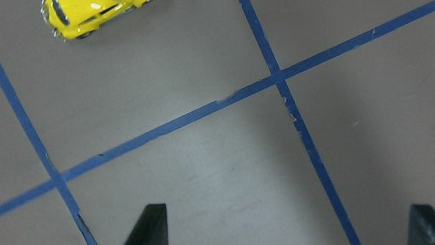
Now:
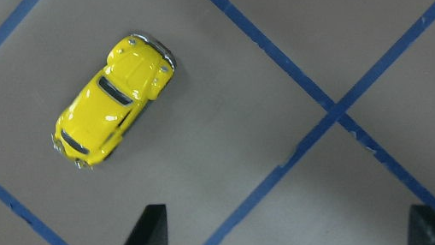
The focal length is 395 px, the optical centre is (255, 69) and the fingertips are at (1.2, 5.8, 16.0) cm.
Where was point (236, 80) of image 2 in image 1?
[208, 19]
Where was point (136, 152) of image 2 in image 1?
[104, 44]
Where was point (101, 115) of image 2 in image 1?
[89, 0]
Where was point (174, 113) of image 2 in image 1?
[149, 25]
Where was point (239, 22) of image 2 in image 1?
out of view
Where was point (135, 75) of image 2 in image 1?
out of view
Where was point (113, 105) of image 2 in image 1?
out of view
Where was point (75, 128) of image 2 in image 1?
[65, 1]
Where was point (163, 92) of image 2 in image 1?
[147, 4]
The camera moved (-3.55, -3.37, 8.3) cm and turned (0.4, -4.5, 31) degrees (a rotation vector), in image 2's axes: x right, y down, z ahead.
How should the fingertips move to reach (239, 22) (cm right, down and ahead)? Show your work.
Same point in image 1: out of view, so can't triangulate
Depth by eye: about 28.7 cm
Right of the camera = (x - centre x) * depth / focal length = (239 - 255) * 28.7 / 395 = -1.2 cm
Down from the camera = (y - centre y) * depth / focal length = (22 - 69) * 28.7 / 395 = -3.4 cm
Offset = (right, down, depth) - fingertips = (-1.2, -3.4, 28.7) - (1.2, 5.8, 16.0) = (-2.4, -9.2, 12.7) cm
If I closed now, would that point be between the fingertips? no
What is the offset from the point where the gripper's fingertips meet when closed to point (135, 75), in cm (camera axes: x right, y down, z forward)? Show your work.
Same point in image 1: out of view, so can't triangulate
Depth by eye: about 28.2 cm
Right of the camera = (x - centre x) * depth / focal length = (135 - 255) * 28.2 / 395 = -8.6 cm
Down from the camera = (y - centre y) * depth / focal length = (75 - 69) * 28.2 / 395 = 0.4 cm
Offset = (right, down, depth) - fingertips = (-8.6, 0.4, 28.2) - (1.2, 5.8, 16.0) = (-9.8, -5.4, 12.2) cm
If I closed now, would that point be between the fingertips? no
